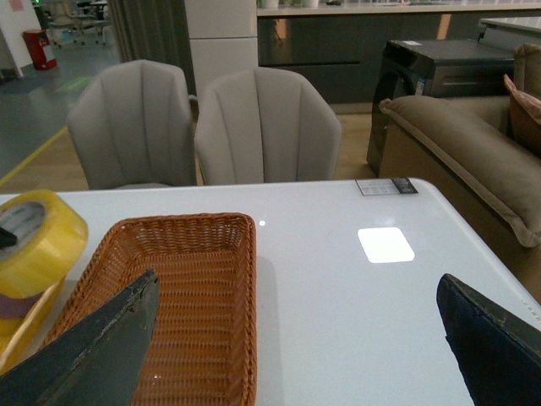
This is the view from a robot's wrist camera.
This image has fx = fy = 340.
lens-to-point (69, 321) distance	40.4 cm
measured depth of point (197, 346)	44.7 cm
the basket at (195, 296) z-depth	51.1 cm
